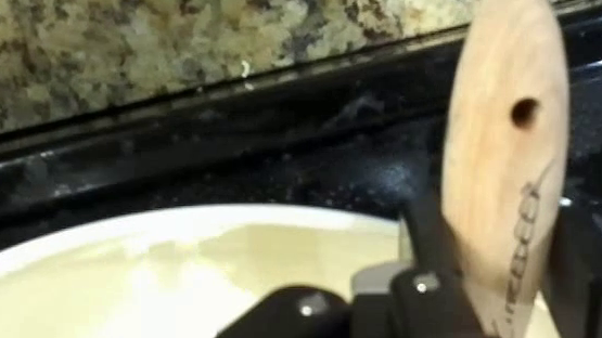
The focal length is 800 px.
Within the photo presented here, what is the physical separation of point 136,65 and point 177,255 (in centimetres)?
10.1

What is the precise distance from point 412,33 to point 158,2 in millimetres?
91

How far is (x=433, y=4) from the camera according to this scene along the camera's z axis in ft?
0.95

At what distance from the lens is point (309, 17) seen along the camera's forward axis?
0.29 m

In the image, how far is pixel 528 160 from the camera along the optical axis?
5.63 inches

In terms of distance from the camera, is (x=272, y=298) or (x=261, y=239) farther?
(x=261, y=239)

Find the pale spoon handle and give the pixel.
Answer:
(508,121)

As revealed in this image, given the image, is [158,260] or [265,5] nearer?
[158,260]

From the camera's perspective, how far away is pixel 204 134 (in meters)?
0.23

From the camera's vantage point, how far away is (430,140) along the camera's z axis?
0.24 metres

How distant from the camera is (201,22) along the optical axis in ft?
0.94

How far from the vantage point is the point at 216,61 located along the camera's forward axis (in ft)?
0.95

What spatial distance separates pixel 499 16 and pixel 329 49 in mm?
151

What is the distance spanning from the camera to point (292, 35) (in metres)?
0.29

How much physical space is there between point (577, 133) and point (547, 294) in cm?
10.9

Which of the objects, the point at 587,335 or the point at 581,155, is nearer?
the point at 587,335

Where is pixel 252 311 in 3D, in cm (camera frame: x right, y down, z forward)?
(-0.7, 2.1, 11.9)

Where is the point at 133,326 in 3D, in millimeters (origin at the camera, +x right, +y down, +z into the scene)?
(-48, 46, 234)
